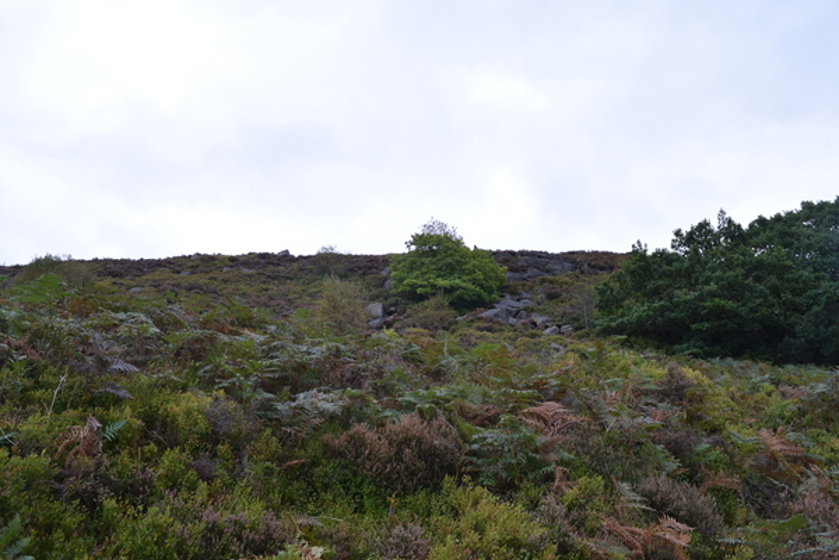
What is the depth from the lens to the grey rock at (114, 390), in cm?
363.7
